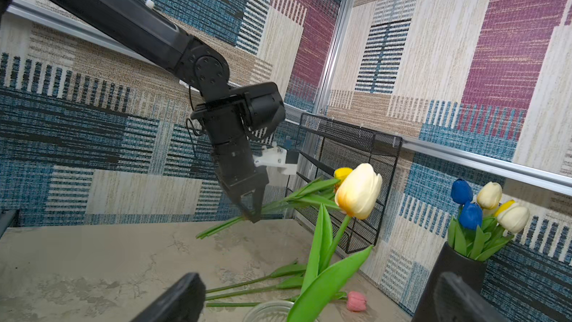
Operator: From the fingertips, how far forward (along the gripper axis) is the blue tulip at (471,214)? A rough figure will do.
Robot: I'd say 0.25 metres.
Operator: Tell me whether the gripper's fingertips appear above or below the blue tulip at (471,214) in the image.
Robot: In the image, the gripper's fingertips are below the blue tulip at (471,214).
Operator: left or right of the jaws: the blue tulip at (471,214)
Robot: It's right for the blue tulip at (471,214).
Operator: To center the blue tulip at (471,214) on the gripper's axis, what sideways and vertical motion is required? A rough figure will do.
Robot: It's 0.26 metres to the right and 0.18 metres down.
